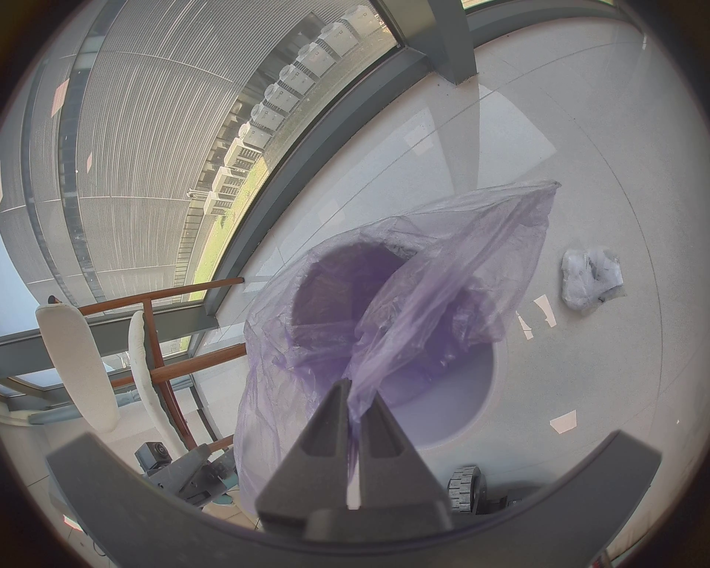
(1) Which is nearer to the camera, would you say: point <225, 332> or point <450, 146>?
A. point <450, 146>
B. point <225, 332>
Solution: A
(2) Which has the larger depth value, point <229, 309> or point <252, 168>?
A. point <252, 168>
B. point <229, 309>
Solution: B
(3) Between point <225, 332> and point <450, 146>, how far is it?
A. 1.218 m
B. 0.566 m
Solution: A
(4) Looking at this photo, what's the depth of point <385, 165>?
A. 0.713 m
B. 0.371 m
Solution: B
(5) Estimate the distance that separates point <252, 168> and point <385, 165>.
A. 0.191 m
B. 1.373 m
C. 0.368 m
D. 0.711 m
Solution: C
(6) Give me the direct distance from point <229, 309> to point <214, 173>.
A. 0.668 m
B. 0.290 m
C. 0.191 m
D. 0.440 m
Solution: A
